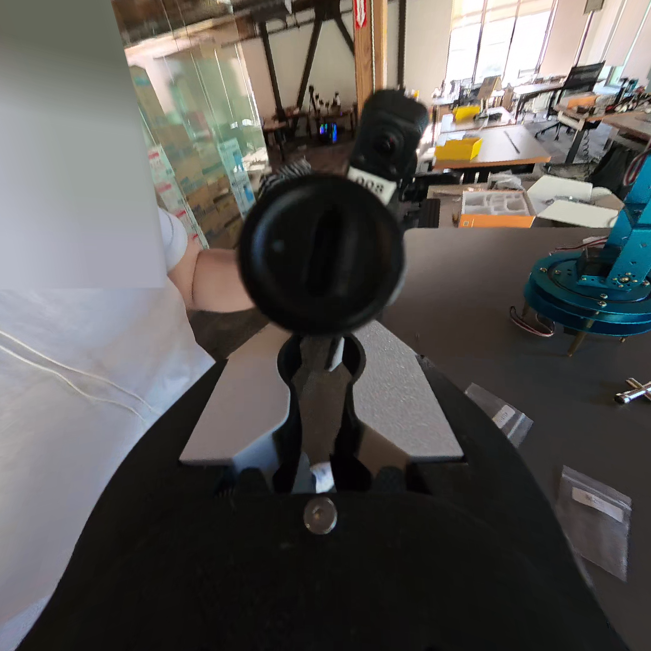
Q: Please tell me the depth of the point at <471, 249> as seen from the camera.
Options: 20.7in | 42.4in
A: 20.7in
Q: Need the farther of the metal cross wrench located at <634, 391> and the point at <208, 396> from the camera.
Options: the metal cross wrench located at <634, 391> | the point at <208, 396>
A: the metal cross wrench located at <634, 391>
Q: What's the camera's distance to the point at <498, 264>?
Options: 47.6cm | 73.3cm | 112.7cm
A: 47.6cm
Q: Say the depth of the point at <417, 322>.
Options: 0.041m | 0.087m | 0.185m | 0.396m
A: 0.396m
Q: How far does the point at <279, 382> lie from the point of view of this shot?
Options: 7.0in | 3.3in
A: 3.3in
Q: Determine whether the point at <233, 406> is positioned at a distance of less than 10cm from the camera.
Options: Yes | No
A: Yes
